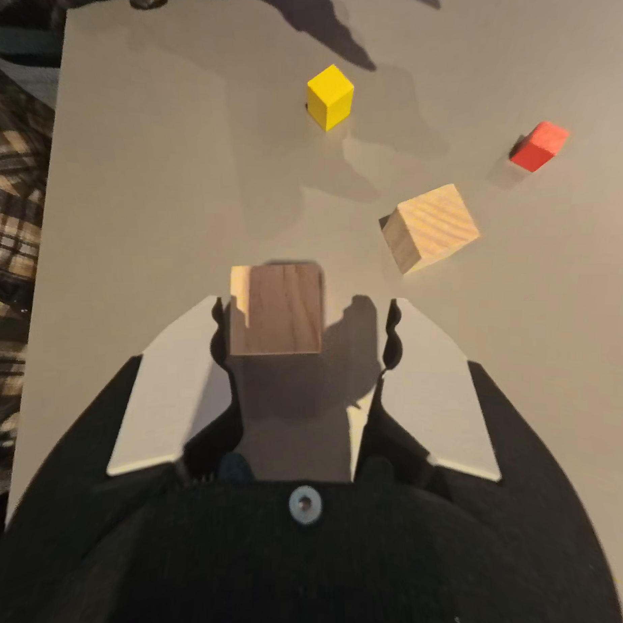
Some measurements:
In three-dimensional space, how far apart are pixel (291, 184) and pixel (574, 110)?
23.5 cm
Give the depth of pixel (574, 110) relative to the camera.
22.5 cm
Any idea how far pixel (533, 191) is from pixel (205, 318)?
25.8 cm
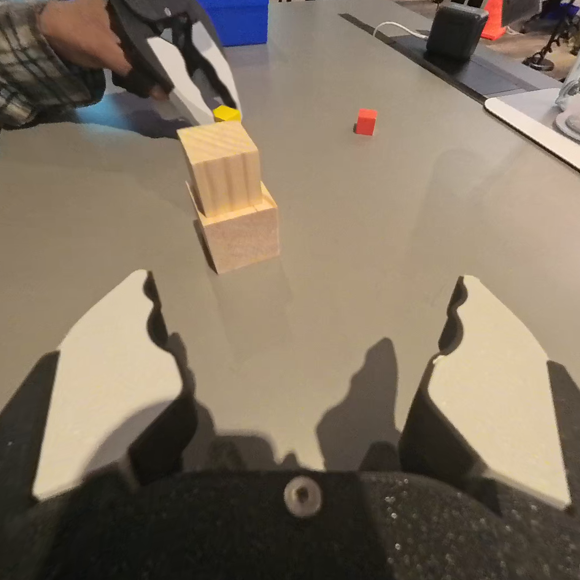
In three-dimensional space, how far apart are pixel (267, 232) and pixel (207, 465)?
14.9 cm
Give the depth of pixel (207, 465) relative to the camera.
16.4 cm
Any idea how far pixel (456, 428) is from pixel (314, 52)?
62.1 cm
